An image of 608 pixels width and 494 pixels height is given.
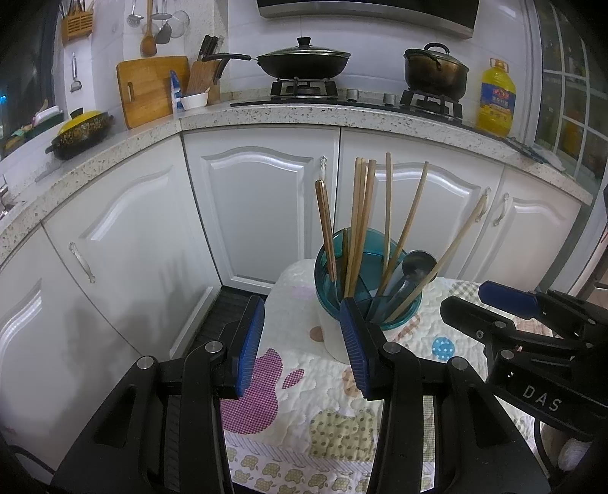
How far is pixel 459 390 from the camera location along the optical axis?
0.051 metres

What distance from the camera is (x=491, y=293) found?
135 mm

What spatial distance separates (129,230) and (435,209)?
77.6cm

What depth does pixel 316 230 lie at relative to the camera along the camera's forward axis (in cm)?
67.5

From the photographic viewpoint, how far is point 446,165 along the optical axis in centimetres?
45.6

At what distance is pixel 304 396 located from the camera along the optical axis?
9.74 inches

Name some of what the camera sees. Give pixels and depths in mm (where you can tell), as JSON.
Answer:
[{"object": "oil bottle", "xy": [496, 99]}, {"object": "yellow-lidded casserole", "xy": [80, 131]}, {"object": "holder", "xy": [365, 304]}, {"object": "spoon", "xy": [418, 262], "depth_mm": 218}, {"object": "speckled counter", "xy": [285, 114], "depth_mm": 462}, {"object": "wok", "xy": [304, 61], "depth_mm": 539}]

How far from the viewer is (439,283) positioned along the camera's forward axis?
1.251 ft

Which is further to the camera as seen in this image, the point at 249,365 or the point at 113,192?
the point at 113,192

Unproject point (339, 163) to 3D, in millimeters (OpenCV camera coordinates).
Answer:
(93, -206, 537)

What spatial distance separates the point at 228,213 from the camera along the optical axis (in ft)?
2.350

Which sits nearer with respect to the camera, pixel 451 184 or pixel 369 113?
pixel 369 113

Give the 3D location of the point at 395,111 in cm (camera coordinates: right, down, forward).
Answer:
(22.0, -31.6, 44.2)

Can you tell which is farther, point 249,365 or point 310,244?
point 310,244

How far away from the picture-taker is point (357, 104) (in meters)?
0.481

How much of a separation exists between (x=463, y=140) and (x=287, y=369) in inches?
22.12

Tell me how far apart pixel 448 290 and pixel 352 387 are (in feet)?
0.838

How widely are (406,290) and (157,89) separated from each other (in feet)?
3.381
